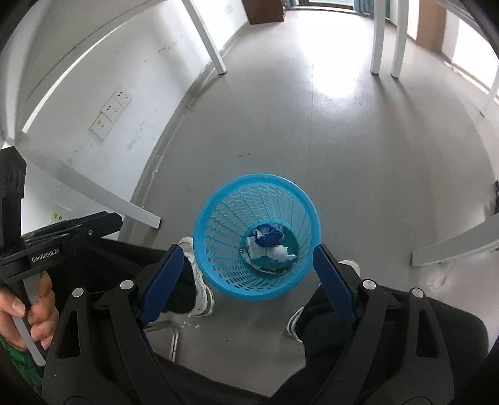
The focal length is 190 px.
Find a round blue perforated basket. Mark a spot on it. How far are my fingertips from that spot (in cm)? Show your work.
Where the fingertips would meet: pixel (250, 250), depth ~ 12.9 cm
Round blue perforated basket: pixel (250, 201), depth ~ 50.9 cm
Ahead = object depth - fingertip depth = 50.9 - 12.9 = 38.0 cm
Right of the fingertips ~ 0.3 cm
Down from the fingertips ~ -2.6 cm
Straight-line distance = sqrt(ahead**2 + right**2 + down**2) = sqrt(38.0**2 + 0.3**2 + (-2.6)**2) = 38.1 cm
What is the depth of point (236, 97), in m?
0.960
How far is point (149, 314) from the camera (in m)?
0.064
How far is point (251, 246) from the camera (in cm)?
59.5
